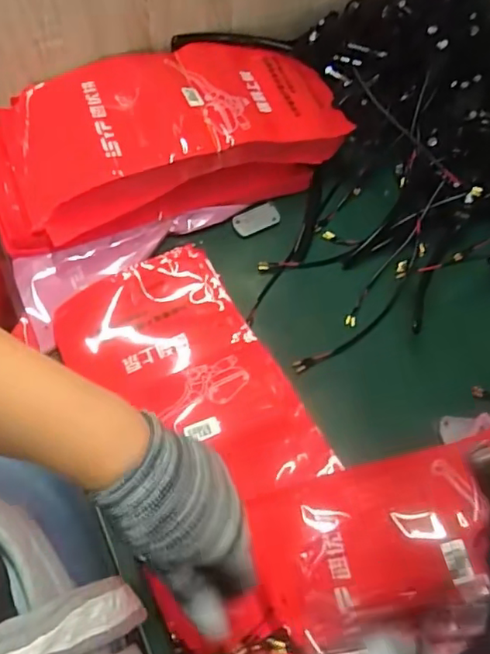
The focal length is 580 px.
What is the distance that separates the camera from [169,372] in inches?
21.17

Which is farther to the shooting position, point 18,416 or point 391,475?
point 391,475

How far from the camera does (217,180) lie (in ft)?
1.973

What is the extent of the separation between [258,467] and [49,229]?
306 millimetres

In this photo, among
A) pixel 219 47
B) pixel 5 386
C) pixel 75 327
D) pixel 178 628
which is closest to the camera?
pixel 5 386

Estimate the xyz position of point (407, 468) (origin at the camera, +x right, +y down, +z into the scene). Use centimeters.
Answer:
(11.8, 10.4, 45.0)

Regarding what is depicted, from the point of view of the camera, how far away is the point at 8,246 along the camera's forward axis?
55.9 centimetres

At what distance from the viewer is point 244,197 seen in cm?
64.0

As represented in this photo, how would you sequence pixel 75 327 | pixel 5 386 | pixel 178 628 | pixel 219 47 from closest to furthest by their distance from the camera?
1. pixel 5 386
2. pixel 178 628
3. pixel 75 327
4. pixel 219 47

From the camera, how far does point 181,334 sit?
1.823ft

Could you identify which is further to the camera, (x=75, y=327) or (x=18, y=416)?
(x=75, y=327)

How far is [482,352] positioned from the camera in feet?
2.181

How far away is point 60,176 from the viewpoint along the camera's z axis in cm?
56.9

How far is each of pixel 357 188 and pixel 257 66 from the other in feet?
0.584

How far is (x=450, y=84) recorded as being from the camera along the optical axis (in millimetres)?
673

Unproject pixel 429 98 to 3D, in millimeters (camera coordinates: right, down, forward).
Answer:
(204, -255, 672)

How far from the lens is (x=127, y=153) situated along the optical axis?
56.2cm

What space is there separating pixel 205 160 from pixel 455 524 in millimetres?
382

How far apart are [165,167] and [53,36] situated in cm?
19.0

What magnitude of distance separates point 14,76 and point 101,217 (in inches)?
7.44

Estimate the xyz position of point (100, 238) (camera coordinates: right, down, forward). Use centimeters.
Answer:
(-15.5, -9.4, 60.5)

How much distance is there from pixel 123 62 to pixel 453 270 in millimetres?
422

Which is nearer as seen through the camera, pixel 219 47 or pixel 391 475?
pixel 391 475
